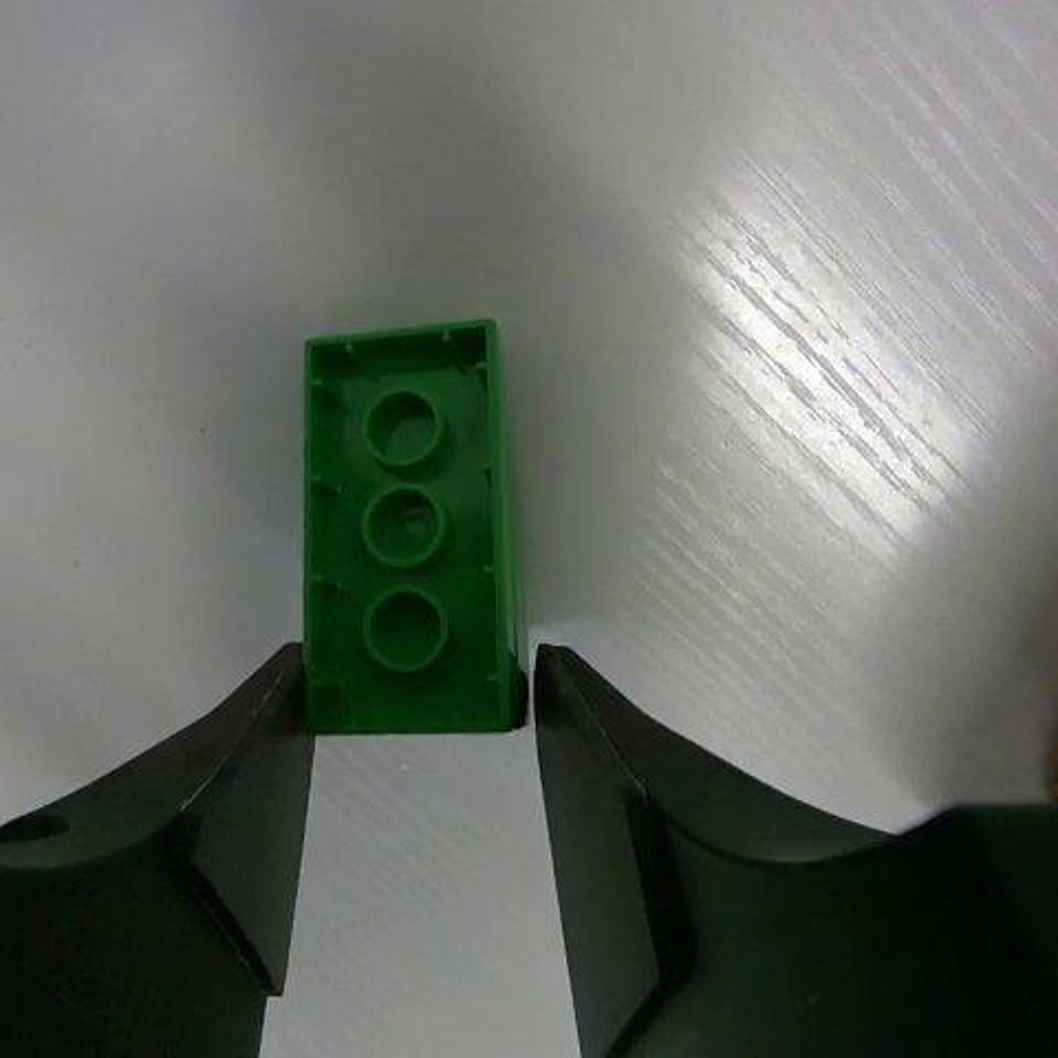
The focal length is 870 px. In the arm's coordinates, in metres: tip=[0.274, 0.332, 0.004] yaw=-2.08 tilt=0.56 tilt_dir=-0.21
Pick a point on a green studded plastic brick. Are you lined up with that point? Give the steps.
Green studded plastic brick: pixel (411, 556)
Where the gripper would land: (422, 665)
Error right in the picture ≈ 0.001 m
Error up in the picture ≈ 0.023 m
Picture right, in the arm's axes = (cos(yaw), sin(yaw)) = (cos(-2.08), sin(-2.08)) = (-0.487, -0.873)
Picture up, in the arm's axes = (-sin(yaw), cos(yaw)) = (0.873, -0.487)
Move = error right · picture right + error up · picture up = 0.001 · (-0.487, -0.873) + 0.023 · (0.873, -0.487) = (0.020, -0.012) m
Goal = tip + move = (0.274, 0.332) + (0.020, -0.012) = (0.294, 0.320) m
Distance to move = √(0.020² + (-0.012)²) = 0.023 m
Lined up (within 0.02 m)? 0.023 ≥ 0.02, so no
